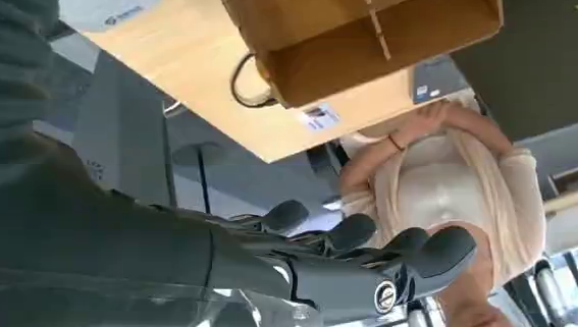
Which object lies further away from the lens, the spot at (552, 199) or the spot at (343, 5)?
(1) the spot at (343, 5)
(2) the spot at (552, 199)
(2) the spot at (552, 199)
Is the spot at (536, 72) nearer the camera than the spot at (399, 153) is?
(1) Yes
(2) No
(1) Yes
What's the distance to the spot at (459, 37) from the camera position?
(1) 19.7cm
(2) 34.8cm
(3) 61.3cm
(2) 34.8cm
How much distance lies between the spot at (459, 37) and the spot at (536, 72), point to point?
(1) 8.4cm
(2) 4.2cm
(1) 8.4cm
How far are the spot at (552, 199) and the spot at (360, 164) from each other?
(1) 342.1cm
(2) 212.1cm
(2) 212.1cm
distance camera the spot at (360, 164)
(1) 230.1cm
(2) 117.2cm
(2) 117.2cm
